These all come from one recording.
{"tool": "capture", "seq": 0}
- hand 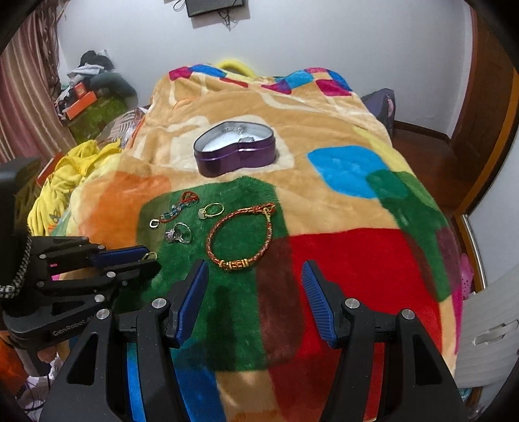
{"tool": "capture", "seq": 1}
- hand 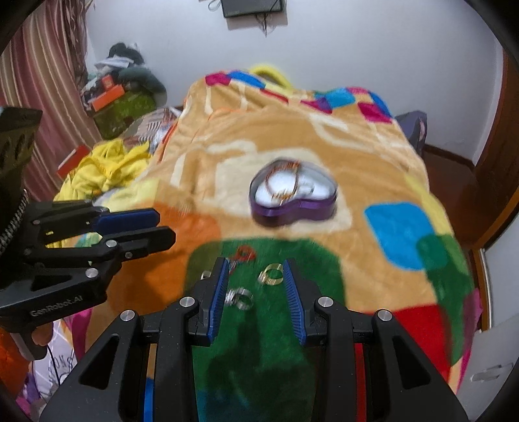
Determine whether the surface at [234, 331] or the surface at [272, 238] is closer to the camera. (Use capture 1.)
surface at [234, 331]

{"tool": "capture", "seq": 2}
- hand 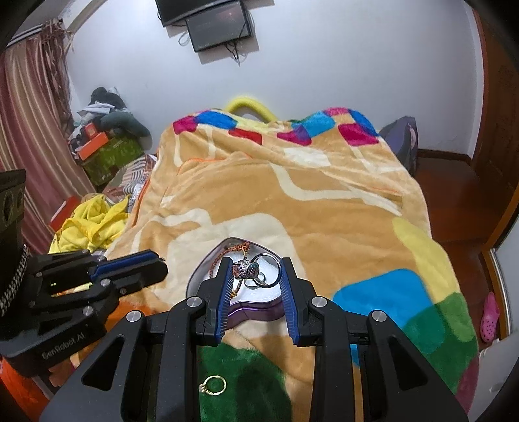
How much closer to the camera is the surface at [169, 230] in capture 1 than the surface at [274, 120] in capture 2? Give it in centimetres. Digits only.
115.5

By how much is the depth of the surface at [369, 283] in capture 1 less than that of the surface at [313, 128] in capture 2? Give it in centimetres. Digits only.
45.2

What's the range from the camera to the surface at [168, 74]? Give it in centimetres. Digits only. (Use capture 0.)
56.9

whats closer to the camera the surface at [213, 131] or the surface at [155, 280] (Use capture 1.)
surface at [155, 280]

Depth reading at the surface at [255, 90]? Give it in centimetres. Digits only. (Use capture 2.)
118.9

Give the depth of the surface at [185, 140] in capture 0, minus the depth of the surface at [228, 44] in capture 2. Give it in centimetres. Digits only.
-64.4

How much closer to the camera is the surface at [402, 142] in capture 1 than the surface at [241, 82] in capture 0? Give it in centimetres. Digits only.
16.8

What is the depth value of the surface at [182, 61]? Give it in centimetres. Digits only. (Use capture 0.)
114.5

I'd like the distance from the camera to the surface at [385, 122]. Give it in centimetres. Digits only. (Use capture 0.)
103.5

